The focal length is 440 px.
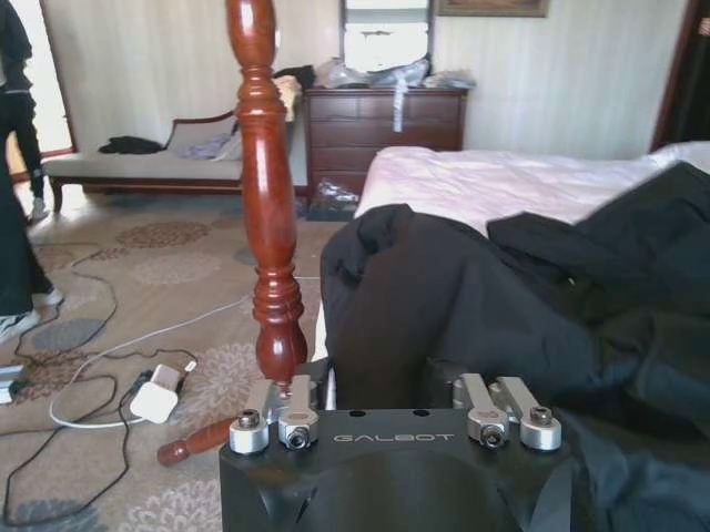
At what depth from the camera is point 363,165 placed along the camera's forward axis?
3.313m

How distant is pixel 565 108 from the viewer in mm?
3516

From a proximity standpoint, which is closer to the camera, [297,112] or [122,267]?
[122,267]

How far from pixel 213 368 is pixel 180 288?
736 mm

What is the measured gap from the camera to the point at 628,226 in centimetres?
53.5

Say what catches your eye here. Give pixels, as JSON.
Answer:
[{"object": "jacket", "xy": [488, 300]}]

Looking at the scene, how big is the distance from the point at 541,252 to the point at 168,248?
2438 millimetres

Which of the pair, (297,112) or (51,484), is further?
(297,112)

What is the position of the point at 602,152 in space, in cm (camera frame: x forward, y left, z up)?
(361.4, -204.3, 99.1)

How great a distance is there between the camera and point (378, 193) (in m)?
1.066

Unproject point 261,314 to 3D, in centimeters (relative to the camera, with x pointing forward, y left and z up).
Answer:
(88.1, 19.3, -8.6)

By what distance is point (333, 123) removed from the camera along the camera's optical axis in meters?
3.223

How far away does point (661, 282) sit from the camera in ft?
1.675

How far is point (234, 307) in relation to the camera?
1886 millimetres

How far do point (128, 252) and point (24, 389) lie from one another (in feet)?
4.315

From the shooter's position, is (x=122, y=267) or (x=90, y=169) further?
(x=90, y=169)

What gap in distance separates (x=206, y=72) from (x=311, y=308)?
8.872ft

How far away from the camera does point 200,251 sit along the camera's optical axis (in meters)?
2.548
